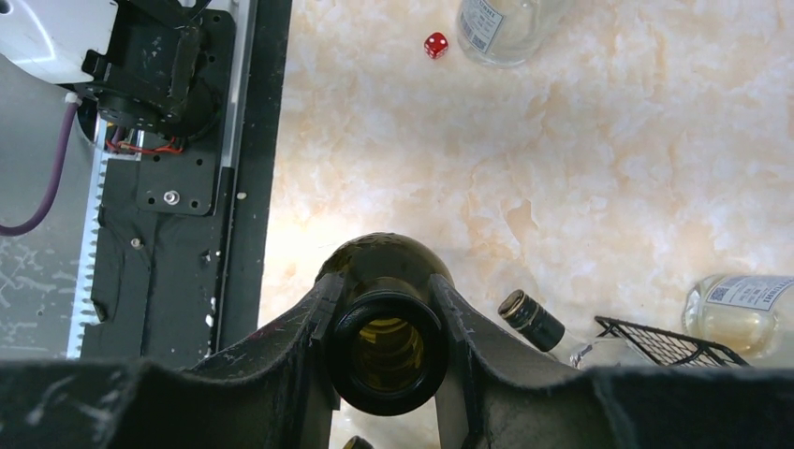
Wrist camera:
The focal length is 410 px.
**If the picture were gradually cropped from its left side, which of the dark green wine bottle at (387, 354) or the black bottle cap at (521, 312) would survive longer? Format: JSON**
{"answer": "the black bottle cap"}

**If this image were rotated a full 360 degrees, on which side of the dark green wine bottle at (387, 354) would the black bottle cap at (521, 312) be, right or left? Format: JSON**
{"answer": "right"}

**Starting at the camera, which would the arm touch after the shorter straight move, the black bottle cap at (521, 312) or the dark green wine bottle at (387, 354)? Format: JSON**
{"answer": "the dark green wine bottle"}

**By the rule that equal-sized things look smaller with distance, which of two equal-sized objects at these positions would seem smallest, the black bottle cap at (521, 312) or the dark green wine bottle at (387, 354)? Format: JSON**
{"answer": "the black bottle cap"}

